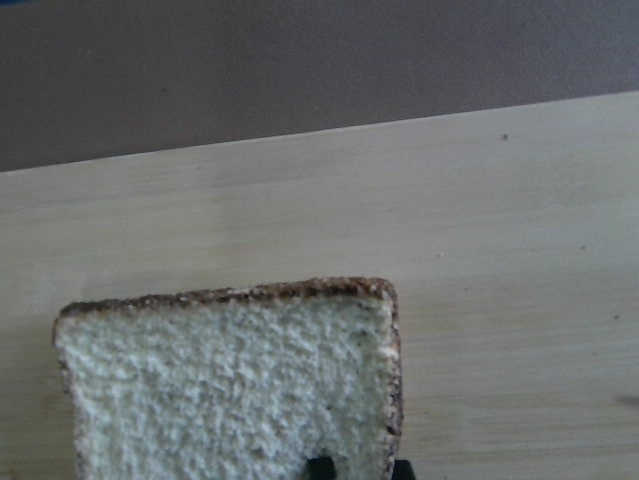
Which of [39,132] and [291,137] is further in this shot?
[39,132]

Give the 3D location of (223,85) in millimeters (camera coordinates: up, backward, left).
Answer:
(59, -179, 38)

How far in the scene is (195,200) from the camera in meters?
0.164

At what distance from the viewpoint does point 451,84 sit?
0.170 meters

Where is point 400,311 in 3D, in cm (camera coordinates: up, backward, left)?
(-2.4, -15.4, -2.7)

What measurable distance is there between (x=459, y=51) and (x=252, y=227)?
10.0 centimetres

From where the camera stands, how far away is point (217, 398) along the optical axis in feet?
0.429

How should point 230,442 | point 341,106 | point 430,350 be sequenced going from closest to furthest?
point 230,442, point 430,350, point 341,106

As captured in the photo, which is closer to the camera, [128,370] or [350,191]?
[128,370]

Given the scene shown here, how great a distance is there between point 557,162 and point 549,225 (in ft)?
0.069

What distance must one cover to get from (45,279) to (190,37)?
0.350 feet

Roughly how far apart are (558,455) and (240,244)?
0.411ft

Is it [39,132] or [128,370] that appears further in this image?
[39,132]

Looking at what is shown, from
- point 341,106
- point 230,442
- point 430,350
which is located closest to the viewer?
point 230,442

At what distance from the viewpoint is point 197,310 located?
132 millimetres

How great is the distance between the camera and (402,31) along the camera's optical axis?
0.566ft

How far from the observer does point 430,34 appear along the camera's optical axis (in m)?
0.171

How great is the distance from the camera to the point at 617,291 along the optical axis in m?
0.147

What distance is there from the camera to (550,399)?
148 millimetres

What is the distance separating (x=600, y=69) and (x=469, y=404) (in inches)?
4.99

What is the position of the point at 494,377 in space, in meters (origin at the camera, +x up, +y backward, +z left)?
(-0.045, -0.150, -0.057)

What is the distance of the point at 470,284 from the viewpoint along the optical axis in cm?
15.2

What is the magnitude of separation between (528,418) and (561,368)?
19 mm
